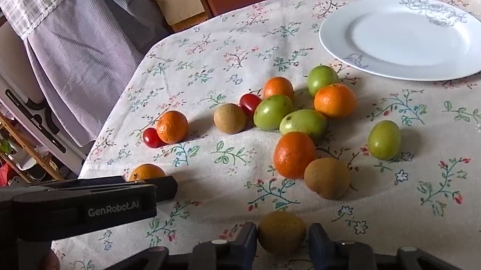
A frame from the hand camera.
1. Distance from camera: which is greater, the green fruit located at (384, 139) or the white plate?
white plate
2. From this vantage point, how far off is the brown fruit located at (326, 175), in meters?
0.174
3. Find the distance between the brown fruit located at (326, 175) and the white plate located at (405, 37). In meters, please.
0.215
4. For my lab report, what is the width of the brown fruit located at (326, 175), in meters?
0.029
